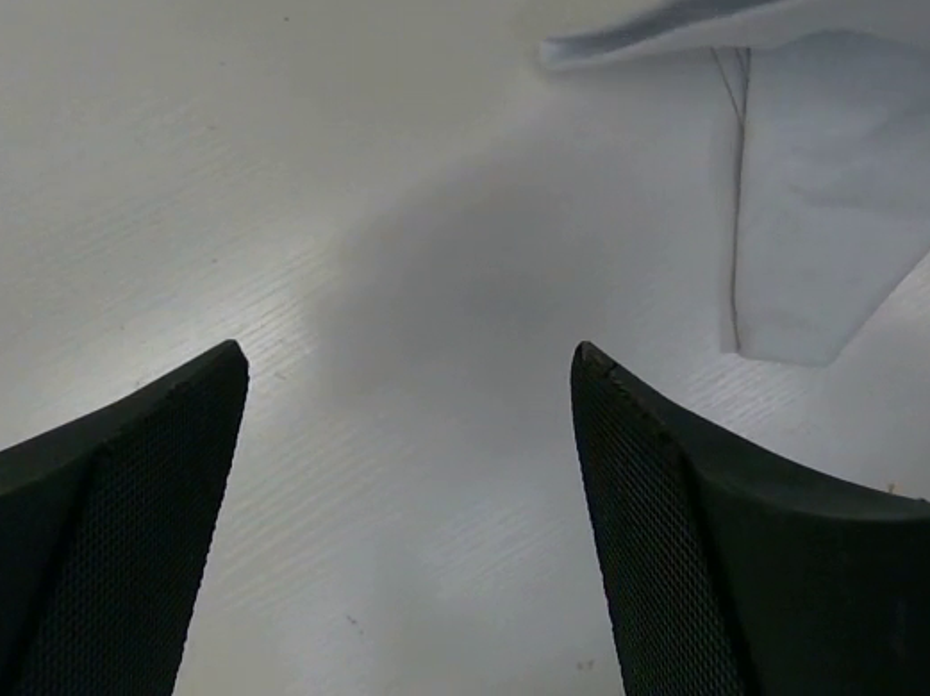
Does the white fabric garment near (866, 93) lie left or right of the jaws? The answer is right.
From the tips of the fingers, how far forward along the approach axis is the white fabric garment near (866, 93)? Roughly 232 millimetres ahead of the tips.
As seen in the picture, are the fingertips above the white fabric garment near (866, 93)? No.
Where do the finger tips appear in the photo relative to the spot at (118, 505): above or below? In the photo, the finger tips are above the spot at (118, 505).
